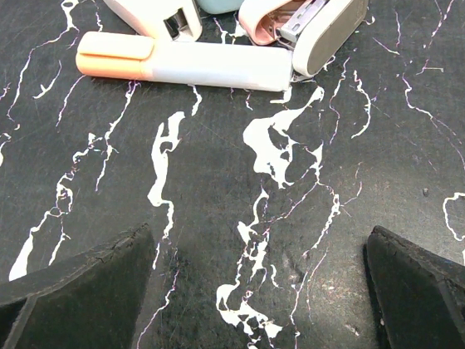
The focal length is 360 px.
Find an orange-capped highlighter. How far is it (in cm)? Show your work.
Pixel: (117, 56)
Edge pixels: (77, 52), (292, 71)
Span in the image = √((292 - 77)² + (71 - 52)²) = 216 px
Real span ≈ 11.4 cm
Depth = focal length × real span / span in the image = 360 × 11.4 / 216 = 19.0 cm
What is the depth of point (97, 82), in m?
0.200
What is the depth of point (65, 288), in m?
0.081
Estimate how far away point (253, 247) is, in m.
0.159
